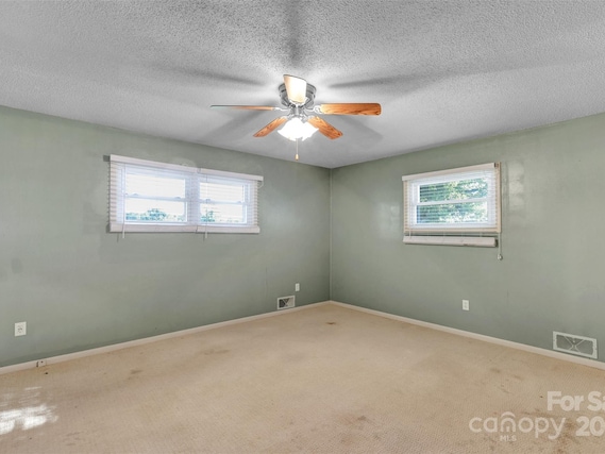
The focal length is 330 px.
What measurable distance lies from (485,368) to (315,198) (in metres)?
3.37

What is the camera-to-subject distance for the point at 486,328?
11.9 feet

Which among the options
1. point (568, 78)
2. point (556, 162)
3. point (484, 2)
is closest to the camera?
point (484, 2)

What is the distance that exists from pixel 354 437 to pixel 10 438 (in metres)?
2.03

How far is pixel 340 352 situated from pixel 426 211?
85.9 inches

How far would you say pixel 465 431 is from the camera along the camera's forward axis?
197cm

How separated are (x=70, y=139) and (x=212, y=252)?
1870 millimetres

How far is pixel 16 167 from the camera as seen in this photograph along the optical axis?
3.04m

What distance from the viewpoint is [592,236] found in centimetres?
291

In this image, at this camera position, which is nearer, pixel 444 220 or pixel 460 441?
pixel 460 441

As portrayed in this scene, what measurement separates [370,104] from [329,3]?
0.70 meters

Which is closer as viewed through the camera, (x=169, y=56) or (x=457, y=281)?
(x=169, y=56)

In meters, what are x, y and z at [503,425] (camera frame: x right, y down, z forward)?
(1.27, 1.26, 2.01)

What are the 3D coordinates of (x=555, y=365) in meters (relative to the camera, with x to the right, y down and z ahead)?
(2.33, 1.27, 2.90)

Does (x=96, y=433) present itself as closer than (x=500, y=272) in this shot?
Yes

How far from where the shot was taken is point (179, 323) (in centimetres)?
395

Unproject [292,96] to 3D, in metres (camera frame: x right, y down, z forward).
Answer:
(-0.06, -0.84, 2.10)

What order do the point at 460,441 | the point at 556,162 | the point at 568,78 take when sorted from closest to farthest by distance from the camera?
the point at 460,441 → the point at 568,78 → the point at 556,162

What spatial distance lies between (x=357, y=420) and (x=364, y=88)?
2346 millimetres

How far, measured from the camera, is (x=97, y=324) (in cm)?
341

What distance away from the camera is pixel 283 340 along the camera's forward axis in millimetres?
3711

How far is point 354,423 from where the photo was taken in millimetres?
2084

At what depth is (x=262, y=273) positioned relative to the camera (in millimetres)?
4687
